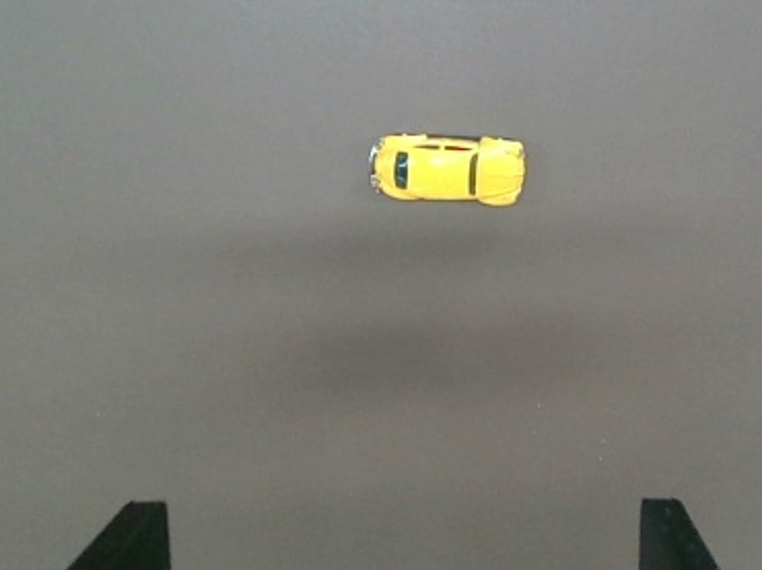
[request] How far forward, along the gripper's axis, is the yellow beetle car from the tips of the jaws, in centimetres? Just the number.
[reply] 39.7
